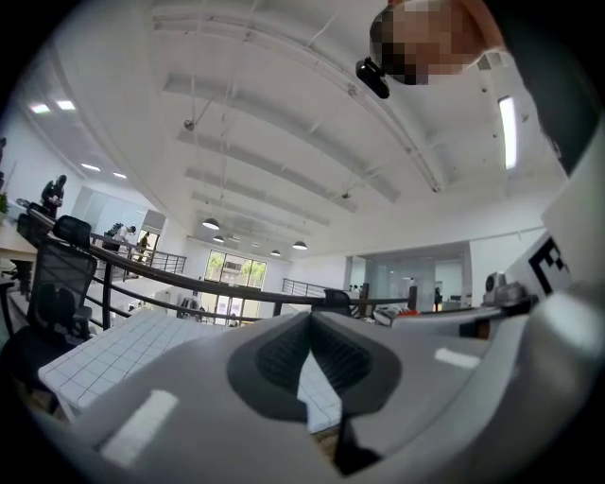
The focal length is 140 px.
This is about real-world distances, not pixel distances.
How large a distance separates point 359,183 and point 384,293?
160.05 inches

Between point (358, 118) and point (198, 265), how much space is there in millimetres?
7473

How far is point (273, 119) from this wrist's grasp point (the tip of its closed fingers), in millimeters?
2827

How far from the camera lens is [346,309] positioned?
126.4cm

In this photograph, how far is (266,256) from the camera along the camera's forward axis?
6.628 m

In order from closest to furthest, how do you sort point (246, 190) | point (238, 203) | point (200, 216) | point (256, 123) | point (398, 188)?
point (256, 123) < point (398, 188) < point (246, 190) < point (238, 203) < point (200, 216)

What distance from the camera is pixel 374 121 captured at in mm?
1756

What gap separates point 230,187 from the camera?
4.179 m

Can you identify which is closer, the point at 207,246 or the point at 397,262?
the point at 397,262

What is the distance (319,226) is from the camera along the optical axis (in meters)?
6.123

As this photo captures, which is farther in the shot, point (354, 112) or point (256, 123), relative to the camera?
point (256, 123)

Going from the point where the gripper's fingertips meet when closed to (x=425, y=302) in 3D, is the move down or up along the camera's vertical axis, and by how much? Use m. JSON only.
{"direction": "down", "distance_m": 1.920}

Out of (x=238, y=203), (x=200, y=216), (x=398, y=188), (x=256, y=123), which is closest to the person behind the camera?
(x=256, y=123)

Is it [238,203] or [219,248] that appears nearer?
[238,203]

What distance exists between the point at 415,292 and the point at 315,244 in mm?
4234

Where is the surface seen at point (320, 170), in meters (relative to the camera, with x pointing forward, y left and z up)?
(3.306, -0.400, 1.754)

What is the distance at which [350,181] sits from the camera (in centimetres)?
347.7

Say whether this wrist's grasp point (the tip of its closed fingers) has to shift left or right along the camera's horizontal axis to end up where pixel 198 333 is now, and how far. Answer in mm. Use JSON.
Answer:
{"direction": "left", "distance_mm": 597}

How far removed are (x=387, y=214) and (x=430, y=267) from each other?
7.802ft

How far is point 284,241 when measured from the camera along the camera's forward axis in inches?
278.81

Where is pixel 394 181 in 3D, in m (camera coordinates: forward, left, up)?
(3.010, -2.203, 1.457)

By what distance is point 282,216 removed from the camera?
226.24 inches

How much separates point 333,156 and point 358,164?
0.680m

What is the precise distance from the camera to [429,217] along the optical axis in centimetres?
298.7

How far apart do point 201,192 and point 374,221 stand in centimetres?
624.4

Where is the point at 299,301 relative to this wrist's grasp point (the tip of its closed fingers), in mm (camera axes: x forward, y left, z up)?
(1070, 57, -468)

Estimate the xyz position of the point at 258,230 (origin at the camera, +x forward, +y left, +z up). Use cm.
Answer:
(653.2, 218.7, 52.2)
